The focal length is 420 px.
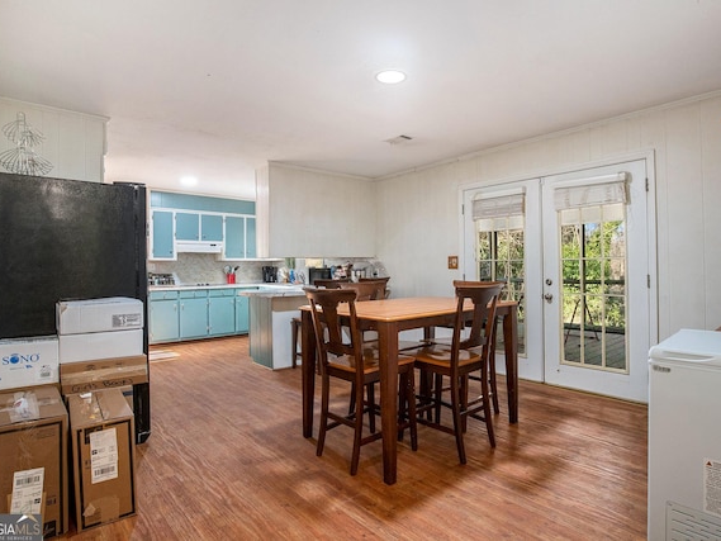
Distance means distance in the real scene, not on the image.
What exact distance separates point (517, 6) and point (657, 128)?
2095mm

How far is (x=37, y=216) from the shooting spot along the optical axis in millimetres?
2521

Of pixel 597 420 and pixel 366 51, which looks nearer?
pixel 366 51

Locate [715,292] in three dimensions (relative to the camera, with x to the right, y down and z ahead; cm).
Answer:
(264, 16, 307)

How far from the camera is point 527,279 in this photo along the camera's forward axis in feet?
13.8

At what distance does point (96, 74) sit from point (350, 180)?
11.5 ft

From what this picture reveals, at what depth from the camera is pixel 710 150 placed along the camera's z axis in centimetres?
309

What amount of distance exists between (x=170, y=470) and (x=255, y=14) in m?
2.56

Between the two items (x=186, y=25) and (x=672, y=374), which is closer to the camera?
(x=672, y=374)

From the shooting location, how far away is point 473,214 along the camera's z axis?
4.68 metres

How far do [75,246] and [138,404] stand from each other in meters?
1.12

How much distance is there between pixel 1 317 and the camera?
93.4 inches

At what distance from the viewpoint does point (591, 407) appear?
135 inches

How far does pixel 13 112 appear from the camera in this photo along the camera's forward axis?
3159mm

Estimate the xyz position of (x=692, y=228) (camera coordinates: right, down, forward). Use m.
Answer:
(2.55, -0.32, 3.18)

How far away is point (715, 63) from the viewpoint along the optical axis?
2629mm

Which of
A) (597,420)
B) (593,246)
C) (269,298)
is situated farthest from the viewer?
(269,298)

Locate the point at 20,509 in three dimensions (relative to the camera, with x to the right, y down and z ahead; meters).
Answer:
(-1.44, 1.02, 1.79)

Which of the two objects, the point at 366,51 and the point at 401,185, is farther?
the point at 401,185

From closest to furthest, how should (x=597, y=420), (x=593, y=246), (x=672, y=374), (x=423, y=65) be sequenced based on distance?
(x=672, y=374), (x=423, y=65), (x=597, y=420), (x=593, y=246)

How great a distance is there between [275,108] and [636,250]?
10.5 ft

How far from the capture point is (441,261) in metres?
5.06

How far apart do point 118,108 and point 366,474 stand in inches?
128
